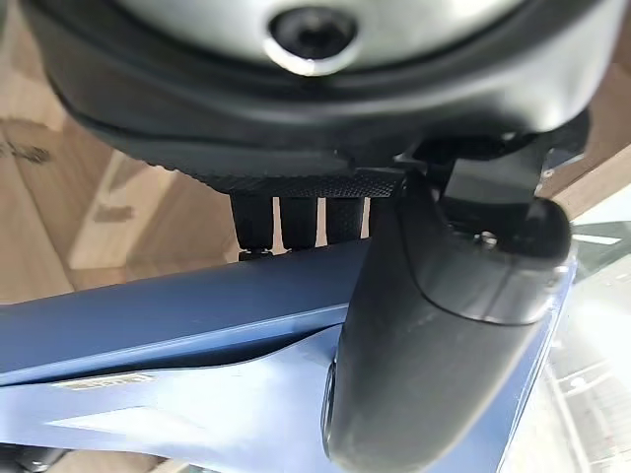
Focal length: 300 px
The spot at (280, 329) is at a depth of 101 mm.
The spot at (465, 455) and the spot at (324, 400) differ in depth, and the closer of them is the spot at (324, 400).
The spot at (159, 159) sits 67 mm from the camera.
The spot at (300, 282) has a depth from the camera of 106 mm.
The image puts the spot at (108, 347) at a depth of 102 mm.
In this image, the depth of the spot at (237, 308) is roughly 104 mm.
